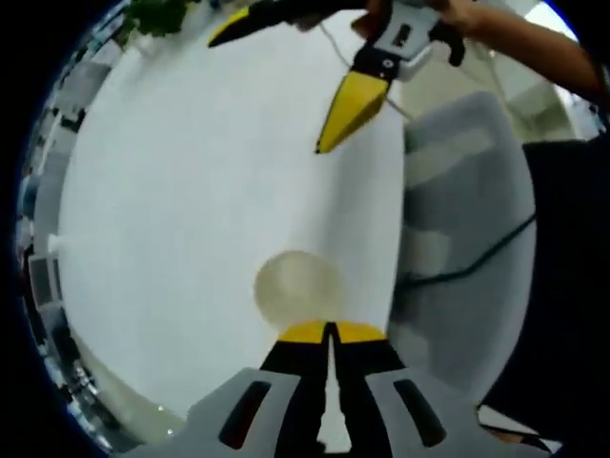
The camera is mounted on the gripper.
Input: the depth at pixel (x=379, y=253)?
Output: Approx. 27.0 cm.
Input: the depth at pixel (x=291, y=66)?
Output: Approx. 26.7 cm.
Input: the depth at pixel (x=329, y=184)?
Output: Approx. 26.8 cm.
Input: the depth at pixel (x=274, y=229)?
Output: Approx. 26.3 cm.
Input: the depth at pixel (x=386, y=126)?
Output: Approx. 27.2 cm.
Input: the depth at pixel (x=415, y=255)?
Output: Approx. 29.2 cm.
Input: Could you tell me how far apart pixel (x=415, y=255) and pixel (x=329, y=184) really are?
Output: Approx. 16.8 cm.
